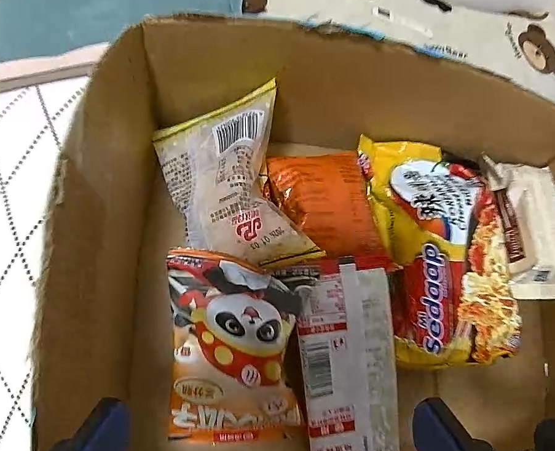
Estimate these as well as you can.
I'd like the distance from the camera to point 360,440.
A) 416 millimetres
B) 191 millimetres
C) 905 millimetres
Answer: B
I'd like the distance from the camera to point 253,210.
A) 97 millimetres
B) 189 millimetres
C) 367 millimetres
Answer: B
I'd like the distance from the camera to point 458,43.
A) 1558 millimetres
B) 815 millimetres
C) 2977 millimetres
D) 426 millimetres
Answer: B
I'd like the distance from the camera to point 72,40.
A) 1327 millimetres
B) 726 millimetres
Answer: B
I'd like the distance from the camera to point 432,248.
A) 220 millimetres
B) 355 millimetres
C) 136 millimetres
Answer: A
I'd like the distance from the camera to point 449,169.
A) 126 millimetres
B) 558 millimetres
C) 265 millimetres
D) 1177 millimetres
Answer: C
